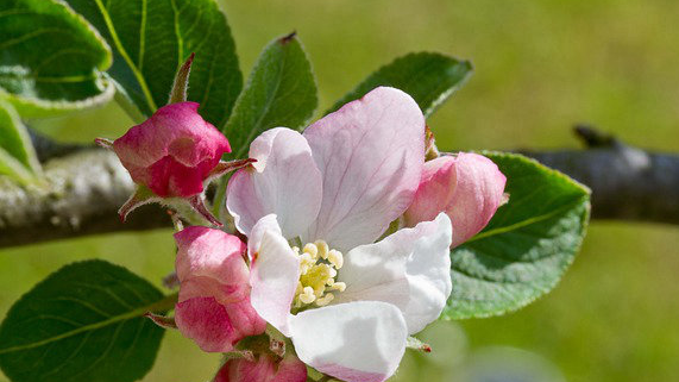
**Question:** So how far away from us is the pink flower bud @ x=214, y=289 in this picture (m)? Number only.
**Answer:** 0.200

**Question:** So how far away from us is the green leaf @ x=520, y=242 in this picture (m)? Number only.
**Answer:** 0.264

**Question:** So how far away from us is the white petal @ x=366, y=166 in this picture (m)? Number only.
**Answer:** 0.220

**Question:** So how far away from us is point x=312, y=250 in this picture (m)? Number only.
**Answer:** 0.232

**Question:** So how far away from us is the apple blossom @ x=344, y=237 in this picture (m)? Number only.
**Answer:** 0.230

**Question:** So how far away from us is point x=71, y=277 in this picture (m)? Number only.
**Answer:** 0.245

